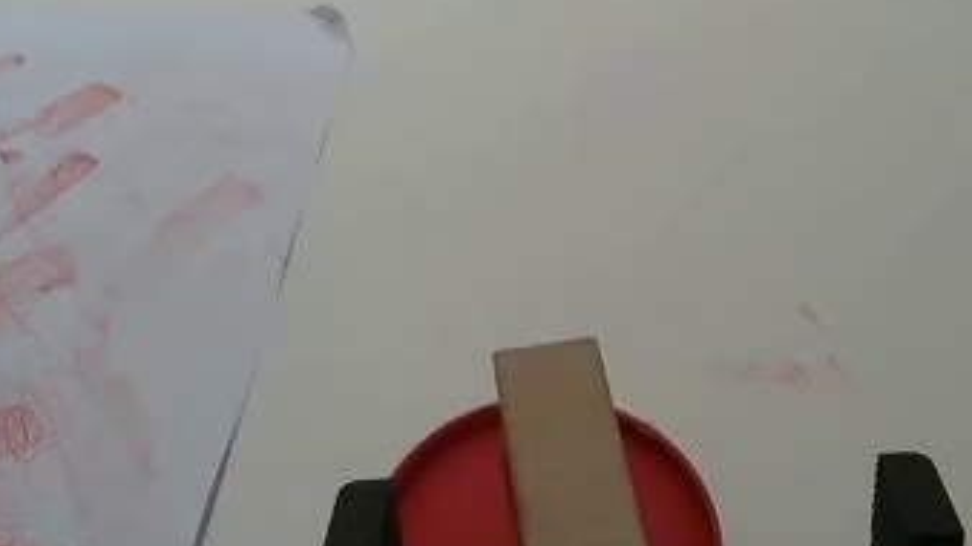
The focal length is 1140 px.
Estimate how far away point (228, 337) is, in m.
0.25
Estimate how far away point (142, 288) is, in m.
0.26
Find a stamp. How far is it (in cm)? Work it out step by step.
Location: (573, 507)
Endpoints: (518, 515), (634, 495)
Size in pixels = sqrt((634 - 518)**2 + (515 - 495)**2) = 118 px
Real size ~ 1.8 cm
Depth = focal length * real size / size in pixels = 1140 * 1.8 / 118 = 17.4 cm
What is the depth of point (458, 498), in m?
0.21
